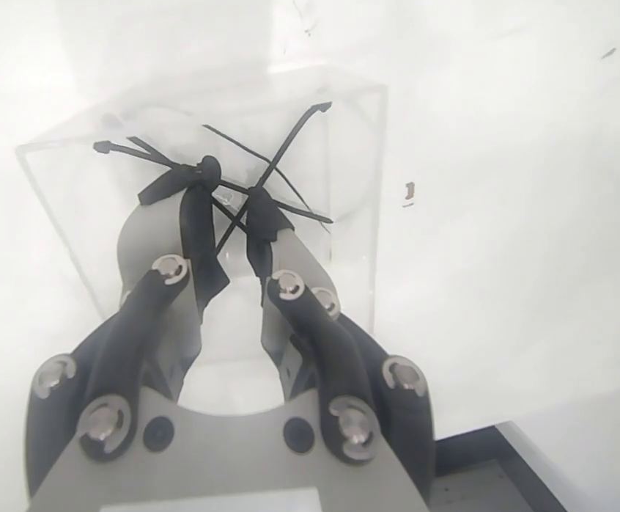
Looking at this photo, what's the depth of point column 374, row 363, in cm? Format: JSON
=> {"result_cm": 8.7}
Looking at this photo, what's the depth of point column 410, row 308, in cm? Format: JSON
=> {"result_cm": 19.5}
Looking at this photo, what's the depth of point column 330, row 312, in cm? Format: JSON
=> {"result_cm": 9.3}
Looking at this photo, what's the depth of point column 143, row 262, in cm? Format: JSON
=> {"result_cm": 9.6}
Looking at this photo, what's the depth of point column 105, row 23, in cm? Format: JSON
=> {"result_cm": 8.3}
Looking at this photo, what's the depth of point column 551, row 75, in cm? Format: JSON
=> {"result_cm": 13.2}
